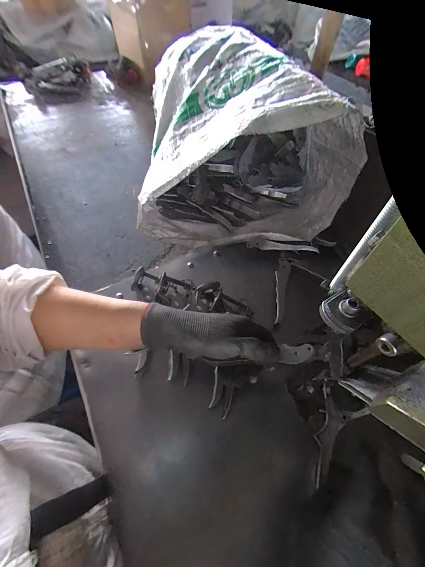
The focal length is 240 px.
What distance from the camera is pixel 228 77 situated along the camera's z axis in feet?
1.24

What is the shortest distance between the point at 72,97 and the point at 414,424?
139.6cm

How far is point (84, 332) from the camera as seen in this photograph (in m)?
0.25

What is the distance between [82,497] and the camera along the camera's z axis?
23.6cm

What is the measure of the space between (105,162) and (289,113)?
57.1cm

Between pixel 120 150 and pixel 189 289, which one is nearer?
pixel 189 289

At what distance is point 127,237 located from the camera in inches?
19.81

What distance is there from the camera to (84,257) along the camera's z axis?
47.1 centimetres

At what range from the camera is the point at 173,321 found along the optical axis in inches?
10.07

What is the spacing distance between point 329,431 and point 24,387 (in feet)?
3.00

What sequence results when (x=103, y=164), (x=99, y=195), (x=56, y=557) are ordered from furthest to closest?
1. (x=103, y=164)
2. (x=99, y=195)
3. (x=56, y=557)

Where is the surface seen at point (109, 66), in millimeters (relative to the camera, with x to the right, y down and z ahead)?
(-435, -913, 1018)

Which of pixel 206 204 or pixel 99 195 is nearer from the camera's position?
pixel 206 204

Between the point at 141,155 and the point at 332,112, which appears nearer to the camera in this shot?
the point at 332,112

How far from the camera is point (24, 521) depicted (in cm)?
15.9

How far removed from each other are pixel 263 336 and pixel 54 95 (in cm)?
127.7

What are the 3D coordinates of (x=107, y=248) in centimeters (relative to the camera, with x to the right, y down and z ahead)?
(-21.0, -6.9, 48.3)

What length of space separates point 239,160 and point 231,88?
0.10 m

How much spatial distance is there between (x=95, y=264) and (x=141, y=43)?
35.90 inches

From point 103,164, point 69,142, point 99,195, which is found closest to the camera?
point 99,195

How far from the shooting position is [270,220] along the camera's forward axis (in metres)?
0.47

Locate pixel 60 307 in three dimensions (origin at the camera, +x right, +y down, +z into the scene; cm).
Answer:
(-15.5, 2.4, 24.6)

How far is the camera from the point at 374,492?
0.717 ft
